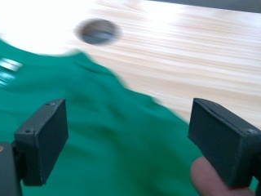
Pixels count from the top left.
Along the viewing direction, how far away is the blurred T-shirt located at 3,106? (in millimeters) 144 mm.
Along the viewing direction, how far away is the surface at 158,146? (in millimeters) 142 mm.
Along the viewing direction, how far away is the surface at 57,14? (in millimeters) 232 mm.
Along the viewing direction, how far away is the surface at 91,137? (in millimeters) 140 mm.
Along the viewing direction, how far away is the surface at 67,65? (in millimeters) 174 mm.
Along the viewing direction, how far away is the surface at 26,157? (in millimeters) 61 mm.
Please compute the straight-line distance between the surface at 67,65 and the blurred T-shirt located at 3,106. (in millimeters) 69 mm.
